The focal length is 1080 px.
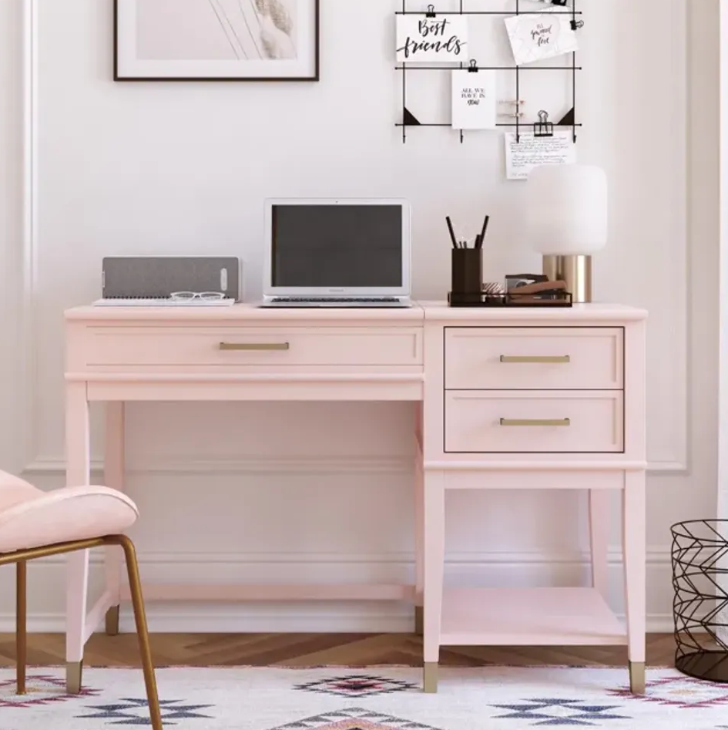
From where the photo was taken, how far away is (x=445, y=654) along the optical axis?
2.53 meters

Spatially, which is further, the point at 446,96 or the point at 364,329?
the point at 446,96

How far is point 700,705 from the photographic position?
220cm

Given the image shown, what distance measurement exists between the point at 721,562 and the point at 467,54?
1406 millimetres

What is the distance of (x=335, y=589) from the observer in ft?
8.73

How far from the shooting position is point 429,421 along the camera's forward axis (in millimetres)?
2236

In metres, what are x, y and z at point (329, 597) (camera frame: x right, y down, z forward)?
(-0.08, 0.57, 2.66)

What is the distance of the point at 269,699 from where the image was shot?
2209 millimetres

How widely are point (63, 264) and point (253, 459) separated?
683 mm

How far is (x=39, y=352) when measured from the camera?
2.72 metres

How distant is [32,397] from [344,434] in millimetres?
788

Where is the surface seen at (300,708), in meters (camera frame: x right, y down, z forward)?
(-0.13, 0.68, 2.16)

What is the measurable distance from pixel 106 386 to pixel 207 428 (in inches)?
20.7

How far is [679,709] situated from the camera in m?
2.18

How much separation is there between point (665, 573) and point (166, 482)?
1.28 m

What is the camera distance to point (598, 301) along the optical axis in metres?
2.70

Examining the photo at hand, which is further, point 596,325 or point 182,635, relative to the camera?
point 182,635

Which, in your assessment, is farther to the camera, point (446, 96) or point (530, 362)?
point (446, 96)

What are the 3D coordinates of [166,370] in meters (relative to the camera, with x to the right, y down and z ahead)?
(-0.41, 0.01, 2.24)

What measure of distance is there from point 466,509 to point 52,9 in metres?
1.62

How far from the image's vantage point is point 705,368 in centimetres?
272
